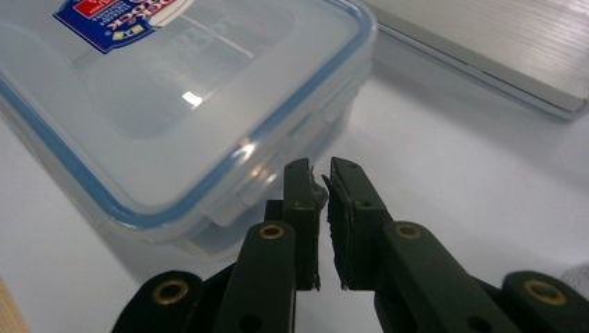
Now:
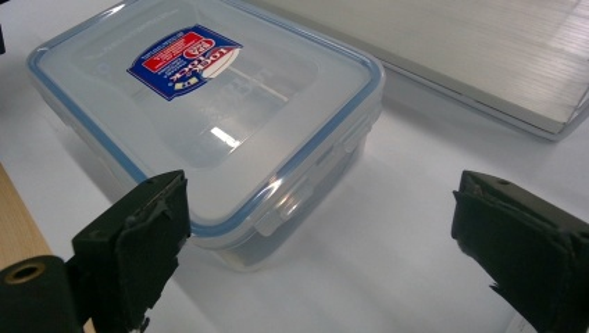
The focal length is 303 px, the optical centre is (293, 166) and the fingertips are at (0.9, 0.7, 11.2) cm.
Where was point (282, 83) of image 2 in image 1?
[248, 36]
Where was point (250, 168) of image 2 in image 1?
[205, 140]
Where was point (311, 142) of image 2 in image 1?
[283, 108]
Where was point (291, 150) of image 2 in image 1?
[257, 118]
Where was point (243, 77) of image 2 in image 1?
[199, 27]
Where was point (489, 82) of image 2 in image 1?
[500, 50]
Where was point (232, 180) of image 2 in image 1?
[182, 155]
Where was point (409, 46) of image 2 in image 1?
[405, 1]
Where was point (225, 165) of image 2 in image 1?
[174, 137]
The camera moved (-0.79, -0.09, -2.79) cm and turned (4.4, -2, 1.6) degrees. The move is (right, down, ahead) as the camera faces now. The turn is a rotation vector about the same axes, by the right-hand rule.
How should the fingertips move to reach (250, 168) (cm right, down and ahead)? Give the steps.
In image 1: (205, 140)
Lens distortion: small
Corrected for the turn = (205, 140) rotated by (-4.4, 2, -1.6) degrees = (216, 166)
Disparity in x = 216 − 250 = -34 px
Pixels from centre = 216 − 293 = -77 px
Depth = (focal length × move right − pixels from centre × move ahead) / disparity = (303 × (-0.79) − (-77) × (-2.79)) / (-34) = (-239.37 − 214.83) / (-34) = -454.2 / (-34) = 13.4 cm
Right of the camera = (x − centre x) × depth / focal length = (250 − 293) × 13.4 / 303 = -1.9 cm
Down from the camera = (y − centre y) × depth / focal length = (168 − 166) × 13.4 / 303 = 0.1 cm
From the fingertips = (right, down, depth) − fingertips = (-1.9, 0.1, 13.4) − (0.9, 0.7, 11.2) = (-2.8, -0.6, 2.2) cm
If I closed now, would that point be between the fingertips? no
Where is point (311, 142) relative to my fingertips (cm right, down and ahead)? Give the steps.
In image 1: (283, 108)
Lens distortion: small
Corrected for the turn = (283, 108) rotated by (-4.4, 2, -1.6) degrees = (292, 132)
Disparity in x = 292 − 311 = -19 px
Pixels from centre = 292 − 293 = -1 px
Depth = (focal length × move right − pixels from centre × move ahead) / disparity = (303 × (-0.79) − (-1) × (-2.79)) / (-19) = (-239.37 − 2.79) / (-19) = -242.16 / (-19) = 12.7 cm
Right of the camera = (x − centre x) × depth / focal length = (311 − 293) × 12.7 / 303 = 0.8 cm
Down from the camera = (y − centre y) × depth / focal length = (142 − 166) × 12.7 / 303 = -1.0 cm
From the fingertips = (right, down, depth) − fingertips = (0.8, -1.0, 12.7) − (0.9, 0.7, 11.2) = (-0.1, -1.7, 1.5) cm
If I closed now, would that point be between the fingertips? no
